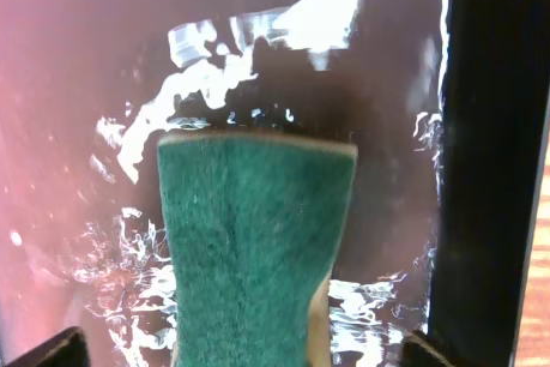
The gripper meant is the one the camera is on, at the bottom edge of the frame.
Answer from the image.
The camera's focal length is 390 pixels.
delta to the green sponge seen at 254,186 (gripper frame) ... 3 mm right, 33 mm up and 26 mm forward
